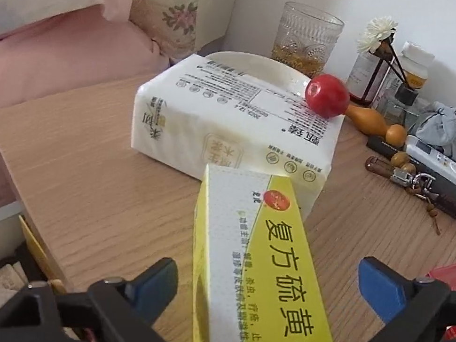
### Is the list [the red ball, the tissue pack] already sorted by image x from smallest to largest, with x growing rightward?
no

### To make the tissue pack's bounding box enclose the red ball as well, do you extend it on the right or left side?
right

